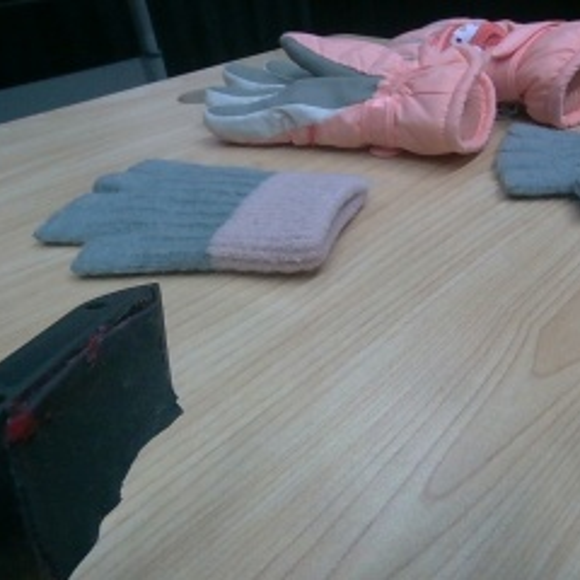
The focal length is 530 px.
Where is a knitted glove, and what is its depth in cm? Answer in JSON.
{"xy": [172, 216], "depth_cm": 25.7}
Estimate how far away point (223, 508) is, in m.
0.143
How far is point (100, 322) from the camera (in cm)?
7.5
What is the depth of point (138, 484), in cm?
15.0
